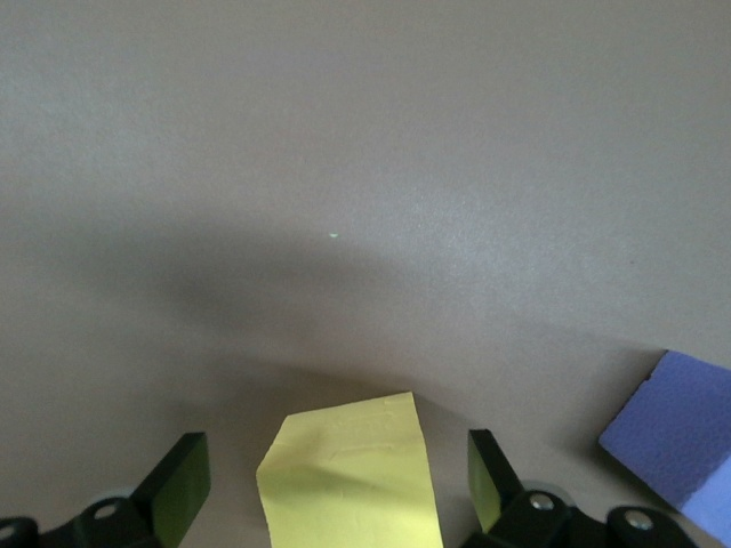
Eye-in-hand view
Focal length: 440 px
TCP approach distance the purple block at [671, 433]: 1.7 cm.
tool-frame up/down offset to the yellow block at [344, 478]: Down by 0.7 cm.
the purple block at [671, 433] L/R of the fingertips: Right.
